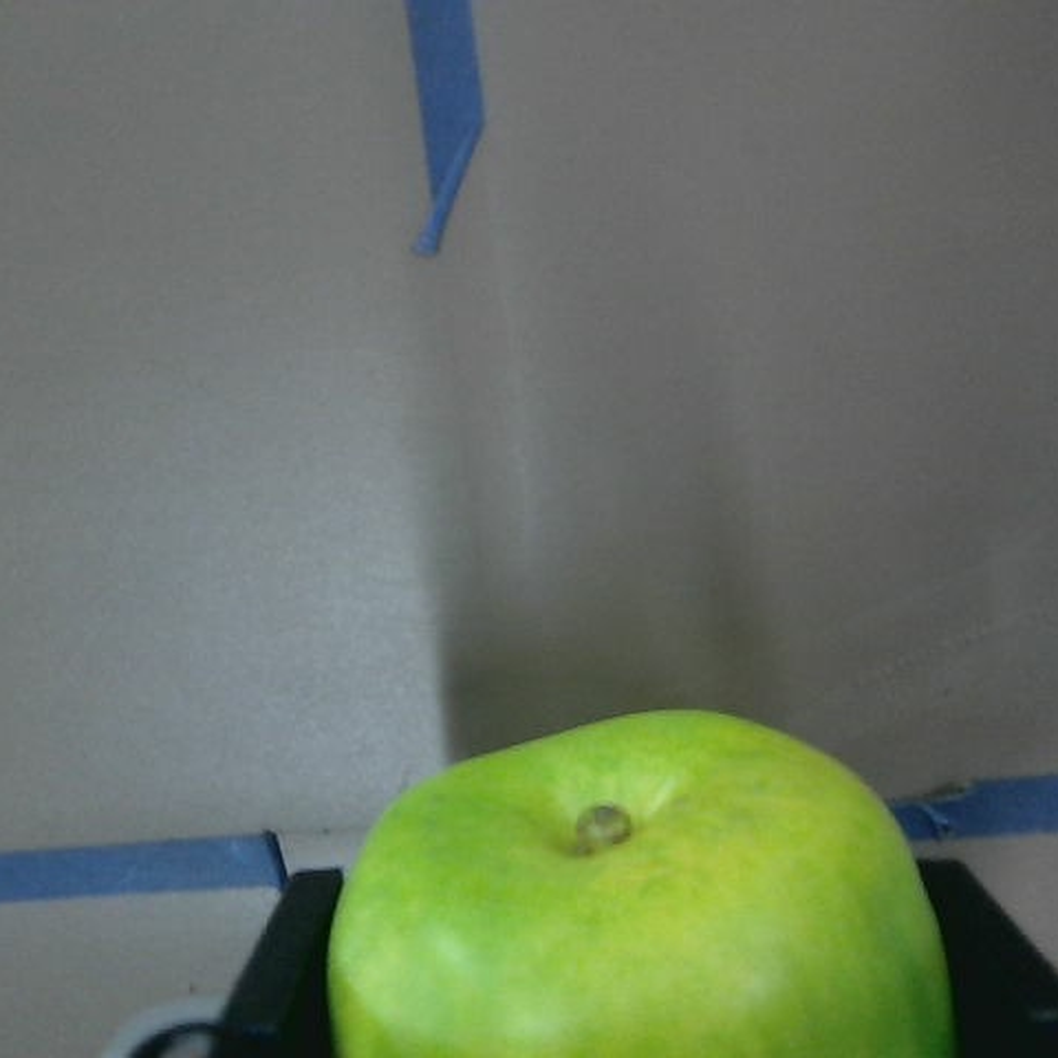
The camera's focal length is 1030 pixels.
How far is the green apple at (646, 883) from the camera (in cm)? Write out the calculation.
Actual size ≈ 7.3 cm
Edges: (347, 883), (920, 883)
Apparent size = 920 - 347 = 573 px
Depth = focal length * actual size / apparent size = 1030 * 7.3 / 573 = 13.1 cm
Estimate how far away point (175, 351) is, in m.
0.170
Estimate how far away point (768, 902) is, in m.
0.117
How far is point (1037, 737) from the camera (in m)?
0.162
